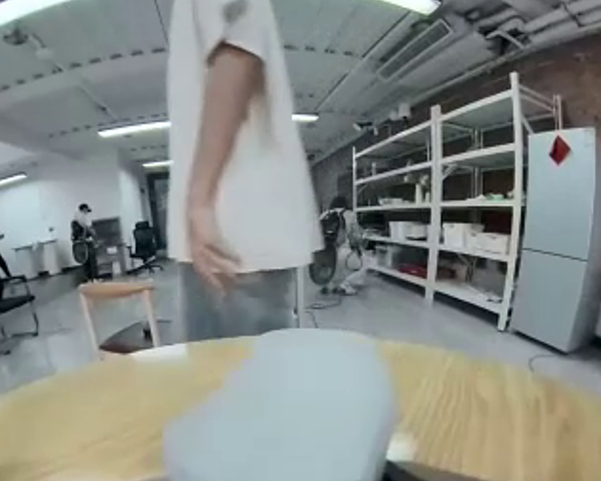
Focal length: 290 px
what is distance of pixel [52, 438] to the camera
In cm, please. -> 13 centimetres
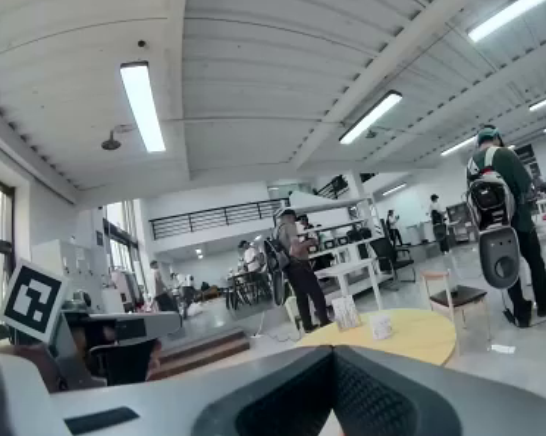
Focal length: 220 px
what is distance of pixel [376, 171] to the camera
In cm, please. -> 443 centimetres
